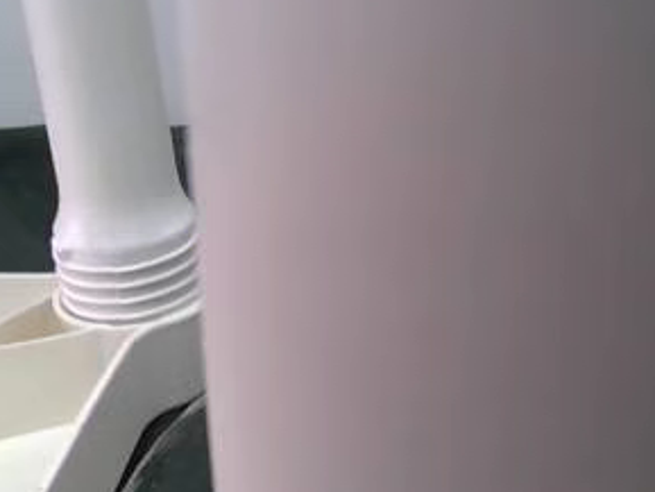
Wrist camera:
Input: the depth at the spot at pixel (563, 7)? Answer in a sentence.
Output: It's 0.046 metres away.
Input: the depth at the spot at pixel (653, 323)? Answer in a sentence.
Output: It's 0.049 metres away.
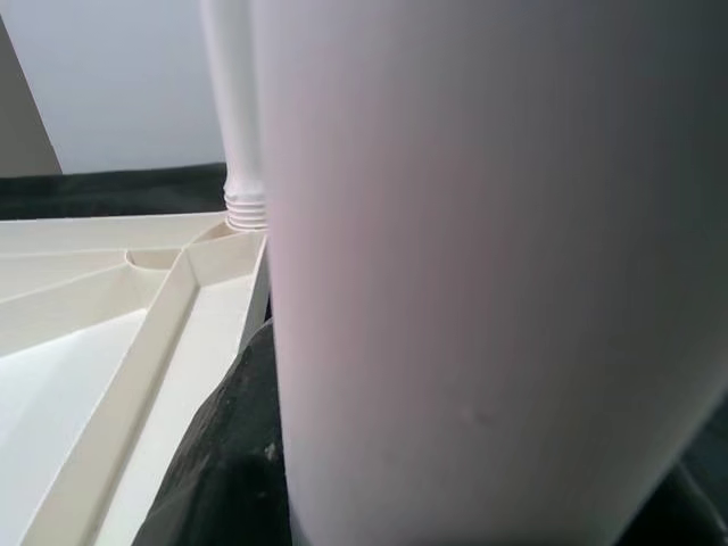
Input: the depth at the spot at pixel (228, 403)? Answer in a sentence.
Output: It's 0.065 metres away.
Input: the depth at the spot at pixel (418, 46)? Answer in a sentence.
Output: It's 0.045 metres away.
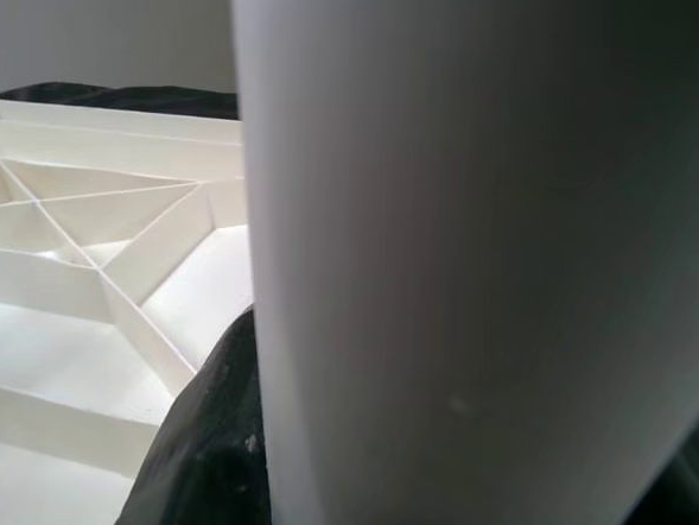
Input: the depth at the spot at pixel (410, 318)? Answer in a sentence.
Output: It's 0.052 metres away.
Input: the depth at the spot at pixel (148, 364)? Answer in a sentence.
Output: It's 0.188 metres away.
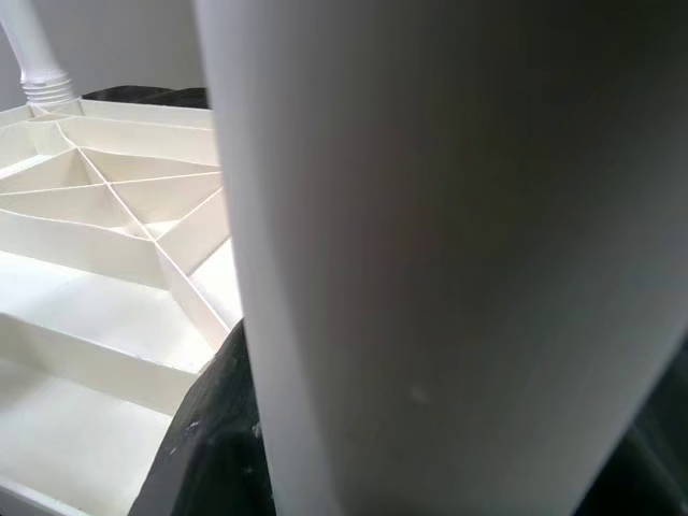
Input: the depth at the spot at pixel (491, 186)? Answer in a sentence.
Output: It's 0.042 metres away.
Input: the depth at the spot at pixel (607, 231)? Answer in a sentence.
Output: It's 0.043 metres away.
